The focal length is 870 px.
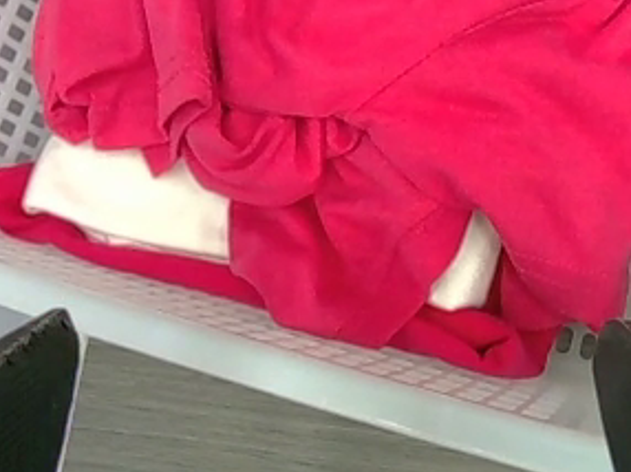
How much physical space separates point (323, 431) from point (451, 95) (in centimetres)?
16.1

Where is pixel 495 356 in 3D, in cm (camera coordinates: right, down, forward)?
(6.3, 4.2, 30.0)

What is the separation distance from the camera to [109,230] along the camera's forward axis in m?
0.374

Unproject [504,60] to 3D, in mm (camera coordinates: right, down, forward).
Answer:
(61, -57, 278)

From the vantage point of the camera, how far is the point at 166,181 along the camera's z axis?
1.196 ft

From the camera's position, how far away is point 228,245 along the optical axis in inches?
13.26

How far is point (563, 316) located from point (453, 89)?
0.093 meters

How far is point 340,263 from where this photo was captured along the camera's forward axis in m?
0.321

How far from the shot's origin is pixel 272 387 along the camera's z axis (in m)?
0.269

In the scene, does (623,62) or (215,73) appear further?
(215,73)

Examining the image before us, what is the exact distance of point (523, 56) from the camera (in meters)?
0.278

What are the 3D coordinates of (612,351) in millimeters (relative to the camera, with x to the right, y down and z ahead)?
(48, 19, 139)

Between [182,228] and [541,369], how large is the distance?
155 millimetres

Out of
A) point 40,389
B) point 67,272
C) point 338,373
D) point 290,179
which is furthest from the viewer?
point 67,272

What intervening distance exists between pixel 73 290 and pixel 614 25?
0.208m

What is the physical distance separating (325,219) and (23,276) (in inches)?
4.37

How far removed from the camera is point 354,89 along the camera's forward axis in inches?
11.38

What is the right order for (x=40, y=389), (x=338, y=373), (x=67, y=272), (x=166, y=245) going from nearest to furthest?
1. (x=40, y=389)
2. (x=338, y=373)
3. (x=67, y=272)
4. (x=166, y=245)

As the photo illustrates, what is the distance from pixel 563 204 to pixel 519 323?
5.9cm

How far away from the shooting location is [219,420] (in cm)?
38.4

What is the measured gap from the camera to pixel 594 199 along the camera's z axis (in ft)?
0.915

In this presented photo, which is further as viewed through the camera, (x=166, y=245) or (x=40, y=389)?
(x=166, y=245)

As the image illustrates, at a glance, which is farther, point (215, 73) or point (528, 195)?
point (215, 73)
